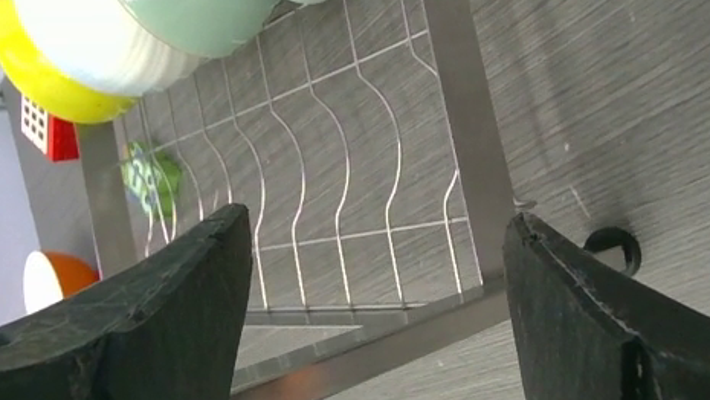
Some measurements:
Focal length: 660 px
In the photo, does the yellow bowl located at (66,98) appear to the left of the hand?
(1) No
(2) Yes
(2) Yes
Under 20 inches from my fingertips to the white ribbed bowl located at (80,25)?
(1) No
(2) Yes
(2) Yes
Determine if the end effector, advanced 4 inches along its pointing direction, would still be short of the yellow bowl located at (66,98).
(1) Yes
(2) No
(1) Yes
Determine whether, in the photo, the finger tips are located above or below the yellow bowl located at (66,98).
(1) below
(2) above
(1) below
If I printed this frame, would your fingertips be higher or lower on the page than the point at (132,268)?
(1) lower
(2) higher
(2) higher
